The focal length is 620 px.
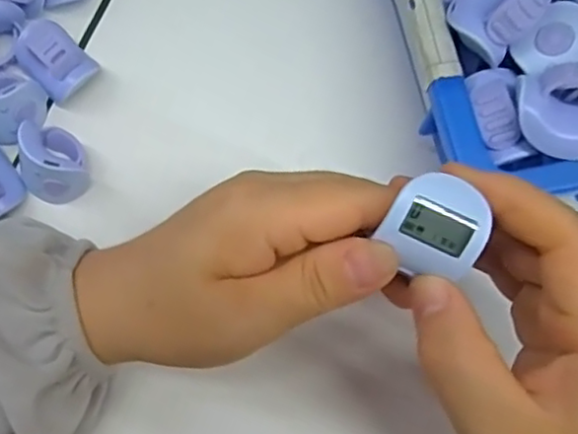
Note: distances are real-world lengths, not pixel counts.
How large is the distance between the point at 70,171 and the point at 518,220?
19.3 cm

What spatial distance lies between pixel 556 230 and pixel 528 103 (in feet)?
0.225

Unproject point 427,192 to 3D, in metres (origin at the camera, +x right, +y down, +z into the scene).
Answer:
(0.042, -0.008, 0.202)

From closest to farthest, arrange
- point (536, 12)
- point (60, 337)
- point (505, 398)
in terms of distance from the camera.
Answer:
point (505, 398), point (60, 337), point (536, 12)

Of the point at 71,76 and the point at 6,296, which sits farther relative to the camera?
the point at 71,76

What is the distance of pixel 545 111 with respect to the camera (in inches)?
9.70

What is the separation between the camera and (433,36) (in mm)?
262

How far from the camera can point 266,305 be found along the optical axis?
7.94 inches

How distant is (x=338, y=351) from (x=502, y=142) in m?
0.115

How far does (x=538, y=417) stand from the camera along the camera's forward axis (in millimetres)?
193

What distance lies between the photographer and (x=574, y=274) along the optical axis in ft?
0.638

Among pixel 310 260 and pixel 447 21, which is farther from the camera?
pixel 447 21

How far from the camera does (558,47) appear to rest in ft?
0.852

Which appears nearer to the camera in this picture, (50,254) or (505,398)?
(505,398)

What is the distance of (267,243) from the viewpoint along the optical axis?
20.4 centimetres

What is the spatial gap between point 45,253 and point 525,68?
0.202m

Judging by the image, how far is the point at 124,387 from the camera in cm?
27.3

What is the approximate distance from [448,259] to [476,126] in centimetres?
7.5

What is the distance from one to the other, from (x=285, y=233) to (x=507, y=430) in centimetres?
8.7

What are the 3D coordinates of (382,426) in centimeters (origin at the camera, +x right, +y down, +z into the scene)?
(4.0, 9.4, 28.5)

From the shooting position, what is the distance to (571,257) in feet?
0.639

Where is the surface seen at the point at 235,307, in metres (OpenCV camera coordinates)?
(-0.018, 0.029, 0.200)

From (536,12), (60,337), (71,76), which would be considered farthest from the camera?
(71,76)
